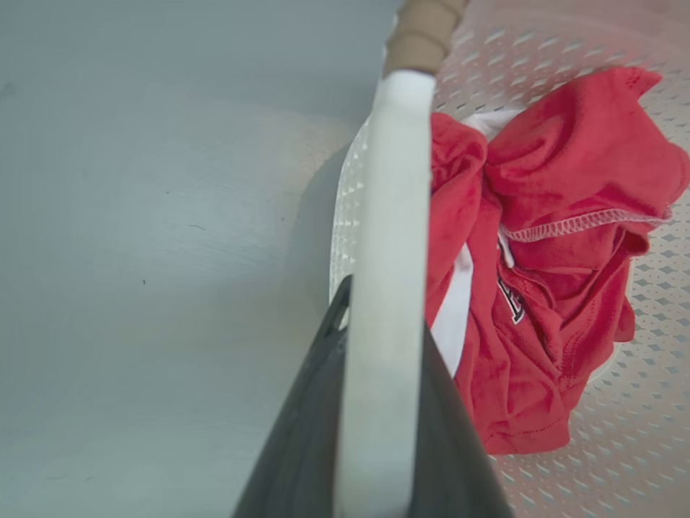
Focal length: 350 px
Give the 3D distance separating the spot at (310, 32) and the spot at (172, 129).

The spot at (310, 32) and the spot at (172, 129) sit about 93 millimeters from each other.

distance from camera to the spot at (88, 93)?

The range from the camera to the spot at (88, 93) is 183 millimeters.

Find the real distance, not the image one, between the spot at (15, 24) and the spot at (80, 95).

The segment joining the spot at (15, 24) and the spot at (80, 95) has a length of 43 millimeters.

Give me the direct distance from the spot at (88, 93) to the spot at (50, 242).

From the spot at (88, 93) to the spot at (50, 242) it is 79 millimeters.

